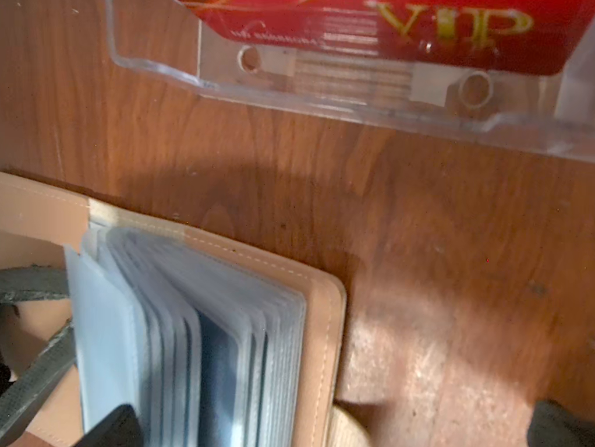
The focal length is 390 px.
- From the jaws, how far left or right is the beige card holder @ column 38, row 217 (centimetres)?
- Left 12.0 cm
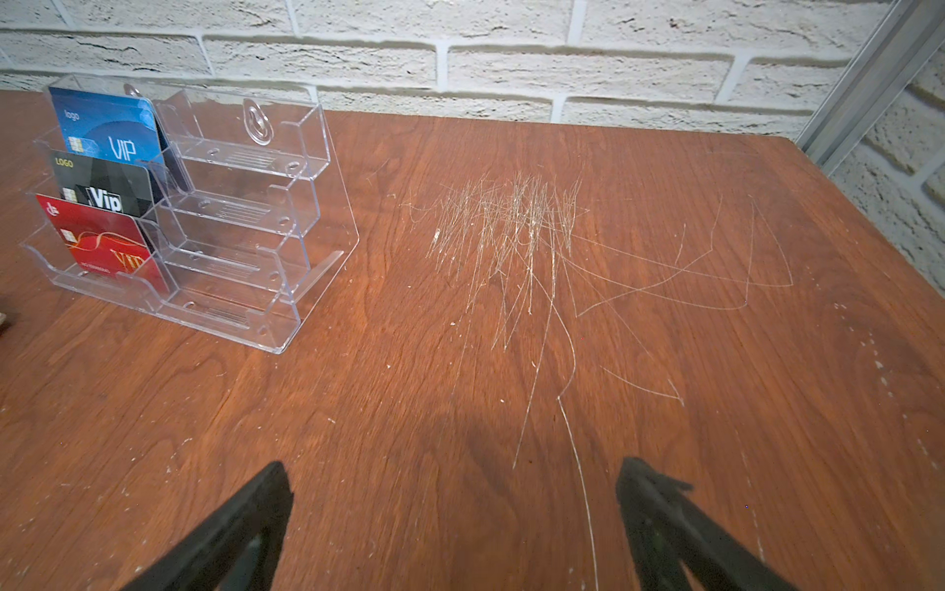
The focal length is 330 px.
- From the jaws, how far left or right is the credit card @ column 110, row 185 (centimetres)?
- Left 21.9 cm
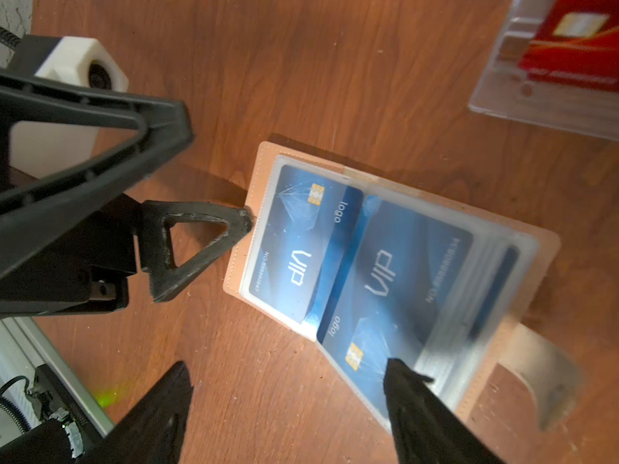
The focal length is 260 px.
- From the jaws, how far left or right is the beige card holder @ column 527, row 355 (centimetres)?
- Right 11.4 cm
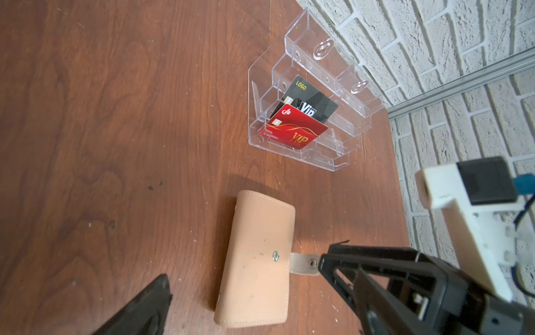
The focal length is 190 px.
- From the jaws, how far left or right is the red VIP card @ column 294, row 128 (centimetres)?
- Right 4.1 cm
